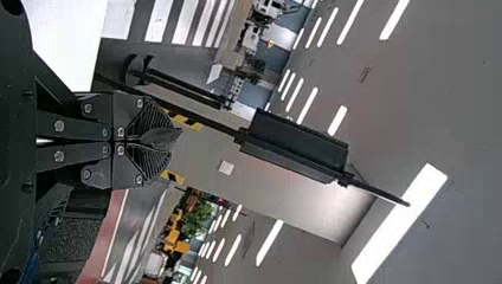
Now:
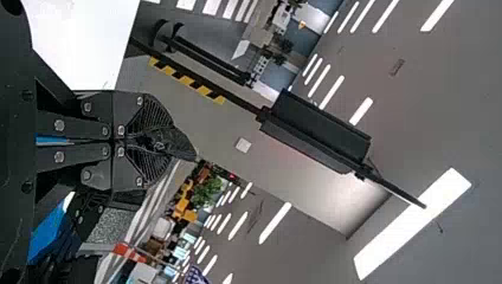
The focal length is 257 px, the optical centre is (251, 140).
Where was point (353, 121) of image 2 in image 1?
[331, 130]
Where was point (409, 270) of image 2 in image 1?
[404, 270]
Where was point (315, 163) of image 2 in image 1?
[299, 177]
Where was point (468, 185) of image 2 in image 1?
[445, 178]
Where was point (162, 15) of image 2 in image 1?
[132, 50]
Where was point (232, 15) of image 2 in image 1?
[202, 42]
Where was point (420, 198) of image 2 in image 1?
[404, 197]
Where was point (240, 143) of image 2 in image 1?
[223, 166]
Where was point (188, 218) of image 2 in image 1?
[181, 249]
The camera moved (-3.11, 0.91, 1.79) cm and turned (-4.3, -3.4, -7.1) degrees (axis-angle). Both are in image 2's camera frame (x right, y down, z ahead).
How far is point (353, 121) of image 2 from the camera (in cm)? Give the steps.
In image 1: (331, 130)
Lens distortion: small
Corrected for the turn = (331, 130) rotated by (4.3, 3.4, 7.1) degrees = (350, 121)
Shift in x = 350 - 353 = -3 px, too small to triangulate
Depth: about 418.2 cm
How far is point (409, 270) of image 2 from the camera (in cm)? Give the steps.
In image 1: (404, 270)
Lens distortion: small
Corrected for the turn = (404, 270) rotated by (4.3, 3.4, 7.1) degrees = (403, 269)
Shift in x = 403 - 409 = -6 px, too small to triangulate
Depth: about 189.7 cm
